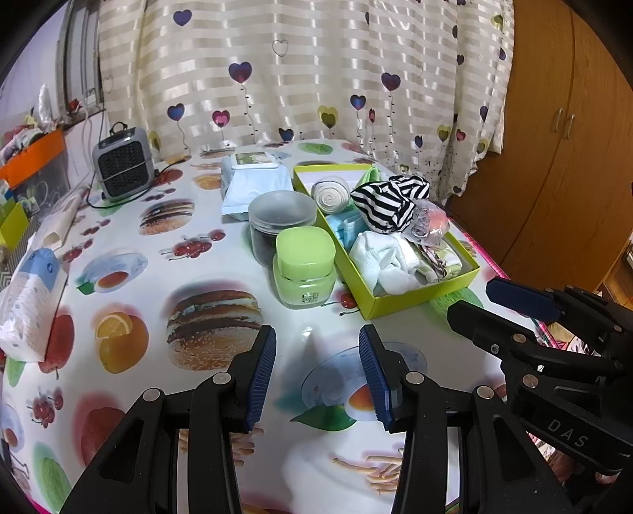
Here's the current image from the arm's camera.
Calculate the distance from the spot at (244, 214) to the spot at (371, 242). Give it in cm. It's about 16.9 cm.
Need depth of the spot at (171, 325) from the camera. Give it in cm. 19.6 cm from the camera.
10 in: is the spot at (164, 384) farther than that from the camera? Nope
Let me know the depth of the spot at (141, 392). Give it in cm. It's roughly 14.5 cm from the lens.
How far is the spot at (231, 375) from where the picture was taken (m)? Somewhere near 0.078 m.
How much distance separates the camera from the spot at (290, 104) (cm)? The camera is 55.7 cm from the spot at (290, 104).
